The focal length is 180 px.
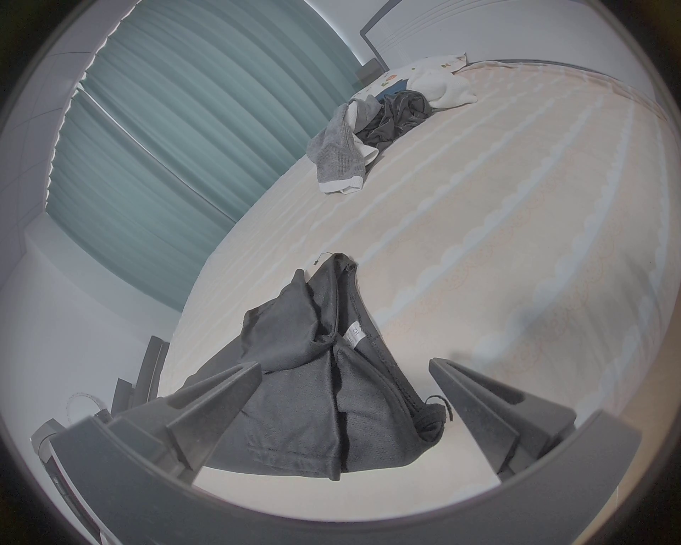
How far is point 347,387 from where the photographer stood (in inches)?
5.12

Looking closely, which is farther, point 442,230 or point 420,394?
point 442,230

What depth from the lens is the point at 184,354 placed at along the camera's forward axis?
49.5 centimetres

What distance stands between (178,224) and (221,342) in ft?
5.573

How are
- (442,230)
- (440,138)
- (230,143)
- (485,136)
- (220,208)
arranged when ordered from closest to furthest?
(442,230) < (485,136) < (440,138) < (230,143) < (220,208)

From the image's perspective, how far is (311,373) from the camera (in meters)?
0.156

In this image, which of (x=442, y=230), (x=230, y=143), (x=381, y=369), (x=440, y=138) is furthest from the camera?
(x=230, y=143)

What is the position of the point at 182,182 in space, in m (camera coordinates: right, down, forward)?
(-1.316, -0.745, 1.138)

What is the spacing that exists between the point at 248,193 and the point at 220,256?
740mm

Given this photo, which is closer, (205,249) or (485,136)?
(485,136)

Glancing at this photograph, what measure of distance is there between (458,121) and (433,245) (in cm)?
30.4

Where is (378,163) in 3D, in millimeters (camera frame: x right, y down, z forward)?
(78, -219, 335)

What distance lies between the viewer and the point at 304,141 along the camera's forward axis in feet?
4.058

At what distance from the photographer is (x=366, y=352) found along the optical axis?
0.144 metres

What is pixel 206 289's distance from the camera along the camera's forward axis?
723mm

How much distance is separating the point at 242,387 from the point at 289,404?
0.356 ft

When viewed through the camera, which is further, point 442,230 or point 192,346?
point 192,346

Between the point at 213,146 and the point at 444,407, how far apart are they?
1765 millimetres

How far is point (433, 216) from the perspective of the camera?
0.601ft

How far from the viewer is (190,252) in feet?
5.051

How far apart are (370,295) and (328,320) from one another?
4.9 centimetres

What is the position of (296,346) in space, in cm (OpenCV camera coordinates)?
(-4.2, 7.3, 17.0)

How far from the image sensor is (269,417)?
0.156 metres
